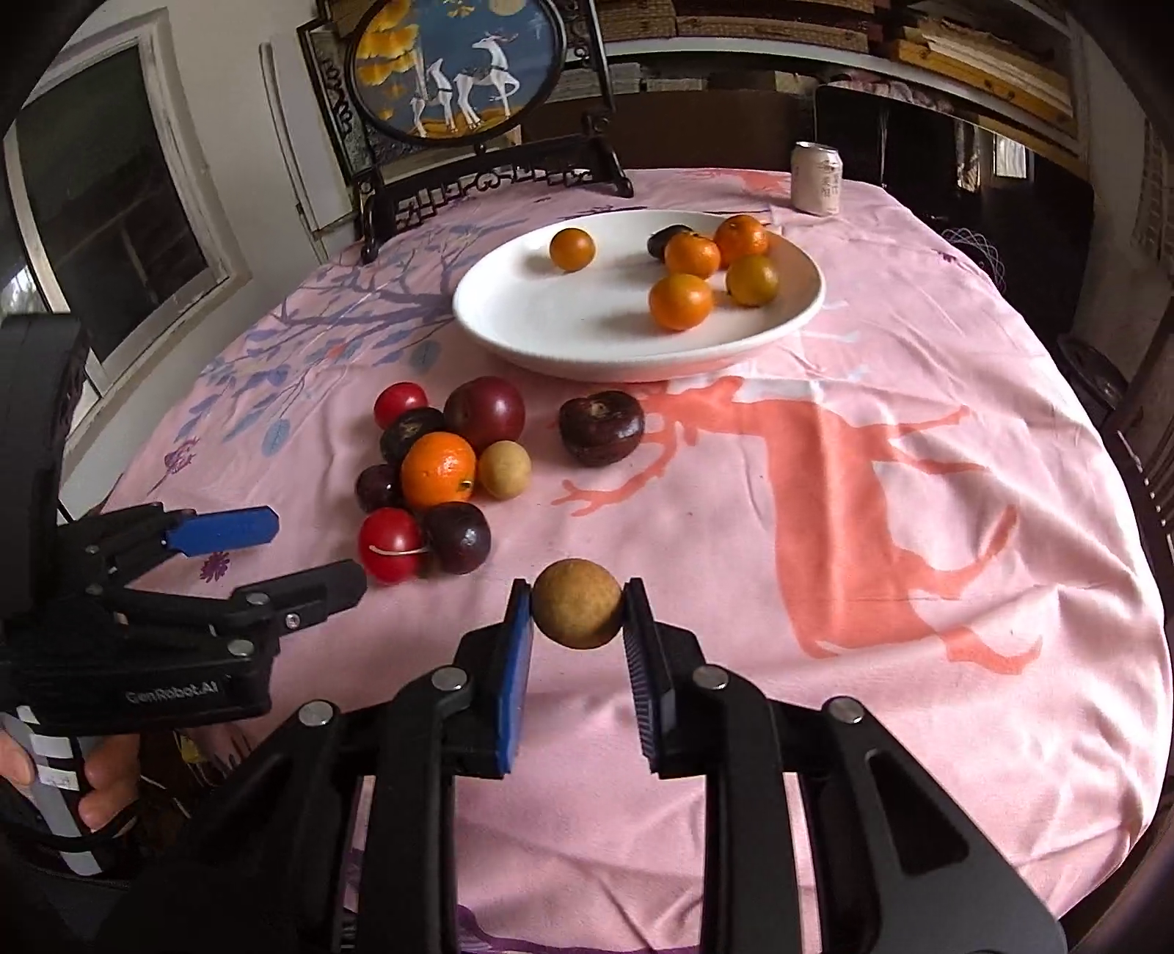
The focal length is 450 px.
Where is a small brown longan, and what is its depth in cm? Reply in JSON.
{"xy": [577, 602], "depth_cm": 10.7}
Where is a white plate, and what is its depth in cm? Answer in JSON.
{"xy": [543, 323], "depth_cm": 29.8}
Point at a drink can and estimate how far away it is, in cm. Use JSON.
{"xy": [815, 177], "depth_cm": 39.2}
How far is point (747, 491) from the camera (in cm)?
18.9
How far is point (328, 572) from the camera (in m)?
0.137
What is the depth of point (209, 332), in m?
0.937
